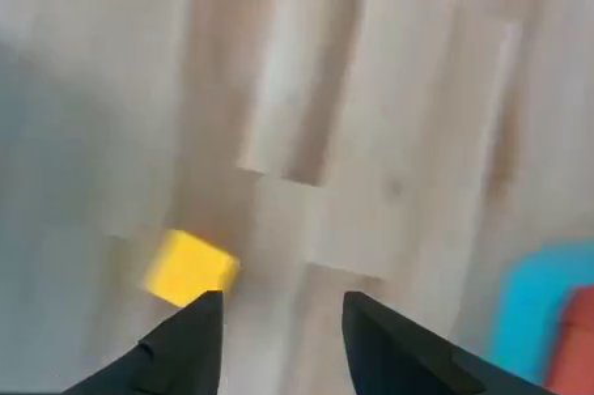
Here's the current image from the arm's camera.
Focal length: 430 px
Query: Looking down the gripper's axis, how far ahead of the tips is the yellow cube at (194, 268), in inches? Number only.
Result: 2.9
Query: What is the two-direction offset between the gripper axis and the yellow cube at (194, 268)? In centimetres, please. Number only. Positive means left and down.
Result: 3.5, 2.1
